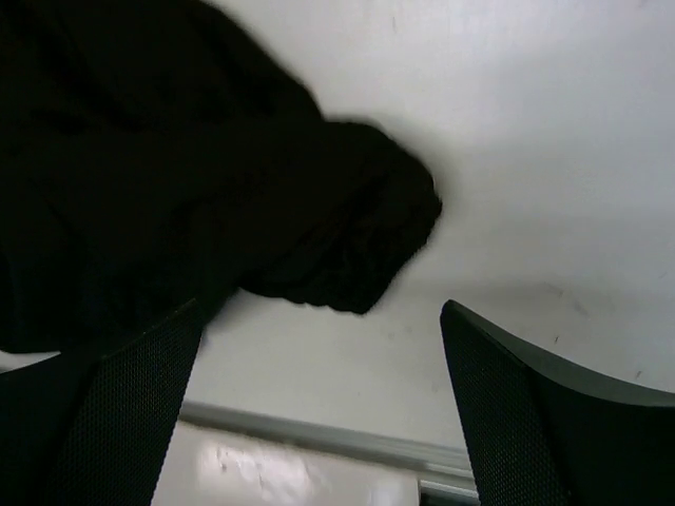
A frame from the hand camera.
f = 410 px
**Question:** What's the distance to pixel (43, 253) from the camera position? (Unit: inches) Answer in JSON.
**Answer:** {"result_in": 13.0}

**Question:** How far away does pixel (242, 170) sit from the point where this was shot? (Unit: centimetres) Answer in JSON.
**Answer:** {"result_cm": 25.8}

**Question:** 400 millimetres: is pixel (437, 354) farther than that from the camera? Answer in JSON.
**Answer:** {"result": false}

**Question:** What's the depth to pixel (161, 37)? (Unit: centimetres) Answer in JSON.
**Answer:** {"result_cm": 27.8}

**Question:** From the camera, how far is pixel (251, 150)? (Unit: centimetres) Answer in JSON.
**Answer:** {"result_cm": 25.6}

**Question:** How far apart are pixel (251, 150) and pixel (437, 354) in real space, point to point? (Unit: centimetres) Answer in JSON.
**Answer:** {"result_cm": 20.0}

